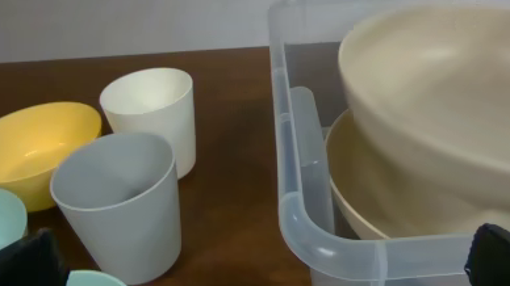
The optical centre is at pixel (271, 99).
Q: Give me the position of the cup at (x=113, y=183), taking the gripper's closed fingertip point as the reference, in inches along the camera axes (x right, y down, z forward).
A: (-4.3, 1.0, 8.0)
